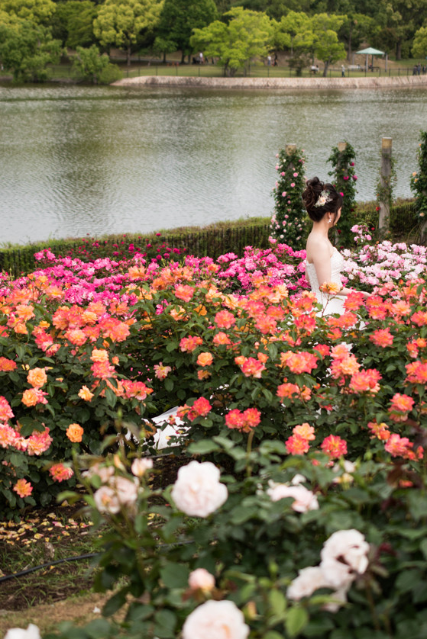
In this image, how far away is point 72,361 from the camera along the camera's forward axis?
332 centimetres

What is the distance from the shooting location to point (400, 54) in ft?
212

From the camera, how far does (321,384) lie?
3.36 metres

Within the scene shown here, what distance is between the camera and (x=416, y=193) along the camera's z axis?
34.0 feet

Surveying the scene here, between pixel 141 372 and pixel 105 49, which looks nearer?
pixel 141 372

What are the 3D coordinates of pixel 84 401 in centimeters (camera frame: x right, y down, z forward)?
(-64, 41, 335)

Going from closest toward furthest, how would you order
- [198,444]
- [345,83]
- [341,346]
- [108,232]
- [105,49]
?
[198,444]
[341,346]
[108,232]
[345,83]
[105,49]

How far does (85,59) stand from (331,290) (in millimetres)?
46200

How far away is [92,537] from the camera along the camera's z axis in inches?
123

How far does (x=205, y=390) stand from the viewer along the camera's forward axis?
10.8 feet

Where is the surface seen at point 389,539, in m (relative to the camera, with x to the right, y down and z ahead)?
(0.38, 0.47, 1.45)

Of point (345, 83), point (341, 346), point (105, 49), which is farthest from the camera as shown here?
point (105, 49)

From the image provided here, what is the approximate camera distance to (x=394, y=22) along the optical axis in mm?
65322

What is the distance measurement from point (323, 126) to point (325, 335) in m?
25.0

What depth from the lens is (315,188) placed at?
16.1ft

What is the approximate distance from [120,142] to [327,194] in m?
19.4

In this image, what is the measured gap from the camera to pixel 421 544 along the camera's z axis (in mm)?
1310

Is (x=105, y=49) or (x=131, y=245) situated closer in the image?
(x=131, y=245)

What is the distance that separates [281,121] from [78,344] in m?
26.3

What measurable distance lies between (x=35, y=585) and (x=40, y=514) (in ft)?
2.02

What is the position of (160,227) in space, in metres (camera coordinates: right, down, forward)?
(-1.07, -1.84, 13.46)

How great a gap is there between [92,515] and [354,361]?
145 cm
